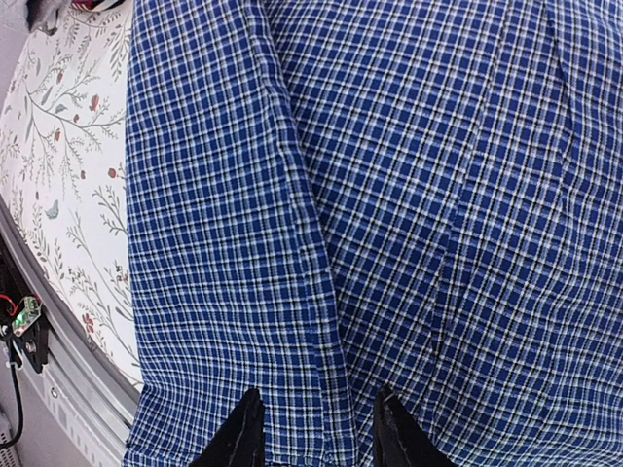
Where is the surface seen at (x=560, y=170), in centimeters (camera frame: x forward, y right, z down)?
(9.1, 8.5, -2.1)

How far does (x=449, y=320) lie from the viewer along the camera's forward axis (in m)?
0.109

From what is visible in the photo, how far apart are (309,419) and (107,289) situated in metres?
0.142

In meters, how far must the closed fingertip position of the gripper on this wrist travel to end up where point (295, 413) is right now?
0.040

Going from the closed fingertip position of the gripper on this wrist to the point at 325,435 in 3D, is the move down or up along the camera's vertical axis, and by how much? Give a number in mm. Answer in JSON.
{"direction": "down", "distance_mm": 32}

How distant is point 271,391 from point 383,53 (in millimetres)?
145

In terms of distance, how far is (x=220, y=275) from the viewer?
134 mm

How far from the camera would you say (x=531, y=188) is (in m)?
0.097

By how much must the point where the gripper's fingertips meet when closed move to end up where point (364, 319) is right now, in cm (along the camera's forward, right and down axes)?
(2.7, 1.8, -1.9)

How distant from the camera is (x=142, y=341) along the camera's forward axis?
0.151 meters

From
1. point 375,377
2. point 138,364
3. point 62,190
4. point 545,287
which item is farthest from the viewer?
point 62,190

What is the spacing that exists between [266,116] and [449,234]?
8.0 centimetres

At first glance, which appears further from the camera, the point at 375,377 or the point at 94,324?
the point at 94,324

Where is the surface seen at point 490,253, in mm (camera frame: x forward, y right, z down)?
(103, 61, 8)

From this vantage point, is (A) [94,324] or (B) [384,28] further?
(A) [94,324]

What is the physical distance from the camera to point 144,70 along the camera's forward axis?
12.5cm

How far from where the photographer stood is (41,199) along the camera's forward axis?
210 mm

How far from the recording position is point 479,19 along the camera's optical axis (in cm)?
9.9

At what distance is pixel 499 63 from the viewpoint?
98 millimetres

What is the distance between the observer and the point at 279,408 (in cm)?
12.7

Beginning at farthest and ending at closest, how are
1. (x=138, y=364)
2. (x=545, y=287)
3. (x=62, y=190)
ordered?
(x=62, y=190) > (x=138, y=364) > (x=545, y=287)

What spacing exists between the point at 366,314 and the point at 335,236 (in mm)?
31

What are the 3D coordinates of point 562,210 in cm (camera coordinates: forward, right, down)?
(9.2, 8.6, -0.7)

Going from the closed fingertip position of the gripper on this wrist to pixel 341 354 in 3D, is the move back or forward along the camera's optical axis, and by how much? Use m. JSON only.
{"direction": "forward", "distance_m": 0.025}

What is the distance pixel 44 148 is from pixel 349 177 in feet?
0.855

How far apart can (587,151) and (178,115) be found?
161mm
